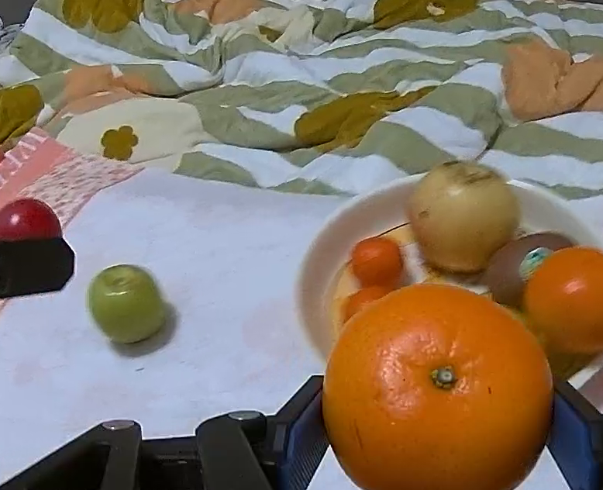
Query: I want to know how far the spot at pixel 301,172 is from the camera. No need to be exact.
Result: 766 millimetres
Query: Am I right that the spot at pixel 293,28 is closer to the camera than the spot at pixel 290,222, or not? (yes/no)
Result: no
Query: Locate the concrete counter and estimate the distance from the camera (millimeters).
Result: no concrete counter visible
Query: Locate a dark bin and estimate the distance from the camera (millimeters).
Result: not in the image
